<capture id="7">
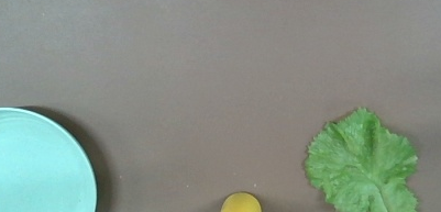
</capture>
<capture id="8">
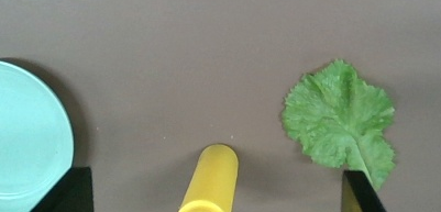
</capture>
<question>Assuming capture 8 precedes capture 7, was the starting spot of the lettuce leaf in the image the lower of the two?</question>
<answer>no</answer>
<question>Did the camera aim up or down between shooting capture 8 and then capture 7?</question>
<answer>up</answer>
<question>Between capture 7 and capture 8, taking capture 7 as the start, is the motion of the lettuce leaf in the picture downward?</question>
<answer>no</answer>
